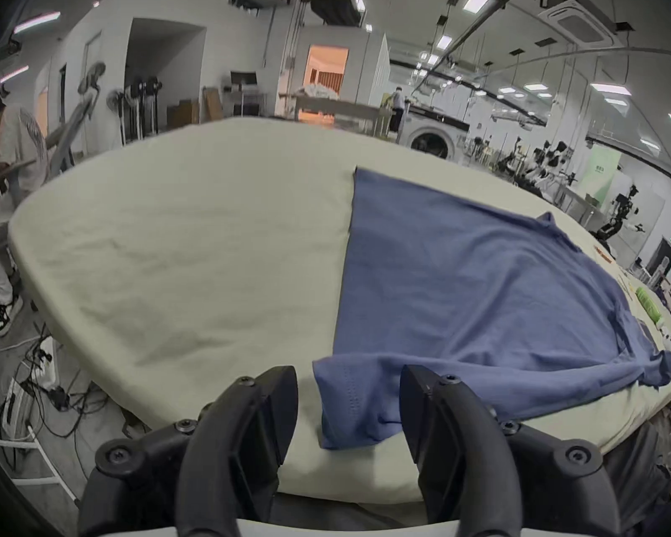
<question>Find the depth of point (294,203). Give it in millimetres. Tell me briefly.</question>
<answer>Estimated at 307 mm.</answer>
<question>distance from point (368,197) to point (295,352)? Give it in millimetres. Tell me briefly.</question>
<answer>That's roughly 276 mm.</answer>
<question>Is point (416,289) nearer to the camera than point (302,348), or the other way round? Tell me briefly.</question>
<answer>It's point (302,348).</answer>
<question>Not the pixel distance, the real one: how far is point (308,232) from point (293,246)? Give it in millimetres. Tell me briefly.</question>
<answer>33 mm or so.</answer>
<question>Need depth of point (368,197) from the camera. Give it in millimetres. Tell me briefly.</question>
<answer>357 mm.</answer>
